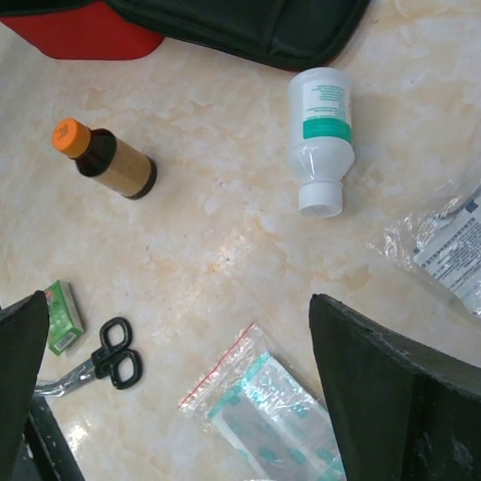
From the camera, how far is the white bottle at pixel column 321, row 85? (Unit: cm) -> About 29.7 centimetres from the camera.
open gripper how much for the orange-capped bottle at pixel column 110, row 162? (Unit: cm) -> It measures about 4.0 centimetres.
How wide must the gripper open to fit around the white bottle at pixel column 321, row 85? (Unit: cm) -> I'd put it at 3.9 centimetres.
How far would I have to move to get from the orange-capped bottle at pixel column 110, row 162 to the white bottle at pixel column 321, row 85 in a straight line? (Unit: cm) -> Roughly 17.5 centimetres.
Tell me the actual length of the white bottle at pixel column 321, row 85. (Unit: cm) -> It's 10.3 centimetres long.
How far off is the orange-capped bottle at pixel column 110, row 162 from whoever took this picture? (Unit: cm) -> Approximately 36.3 centimetres.
